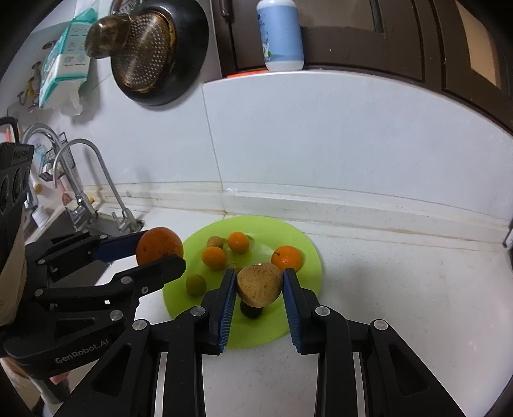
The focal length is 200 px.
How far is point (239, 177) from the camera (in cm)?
34.7
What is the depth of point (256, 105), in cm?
25.4
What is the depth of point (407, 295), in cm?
20.1
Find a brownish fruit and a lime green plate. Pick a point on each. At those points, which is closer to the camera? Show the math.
Brownish fruit: pixel (259, 283), depth: about 10.6 cm
Lime green plate: pixel (268, 233), depth: about 31.2 cm
Compare the depths: 10.6 < 31.2
Closer to the camera: brownish fruit
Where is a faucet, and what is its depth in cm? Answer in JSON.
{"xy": [129, 222], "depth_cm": 38.0}
